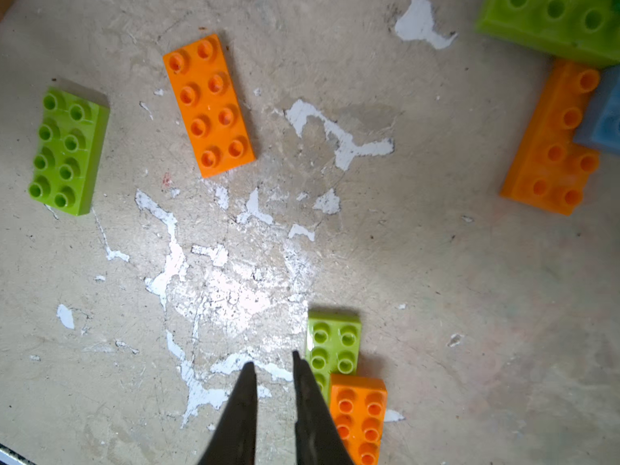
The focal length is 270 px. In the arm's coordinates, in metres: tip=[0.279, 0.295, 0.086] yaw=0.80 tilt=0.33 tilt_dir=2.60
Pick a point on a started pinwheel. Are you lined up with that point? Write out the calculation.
Started pinwheel: pixel (334, 344)
Going straight down, the gripper lands at: (284, 290)
Offset right in the picture ≈ 0.031 m
Offset up in the picture ≈ -0.027 m
Picture right, in the arm's axes = (cos(yaw), sin(yaw)) = (cos(0.80), sin(0.80)) = (0.697, 0.717)
Picture up, in the arm's axes = (-sin(yaw), cos(yaw)) = (-0.717, 0.697)
Move = offset right × picture right + offset up × picture up = 0.031 × (0.697, 0.717) + (-0.027) × (-0.717, 0.697) = (0.041, 0.003) m
New position = tip + move = (0.279, 0.295) + (0.041, 0.003) = (0.320, 0.298) m
Length of the move = √(0.041² + 0.003²) = 0.041 m
Lined up (within 0.02 m)? 0.041 ≥ 0.02, so no
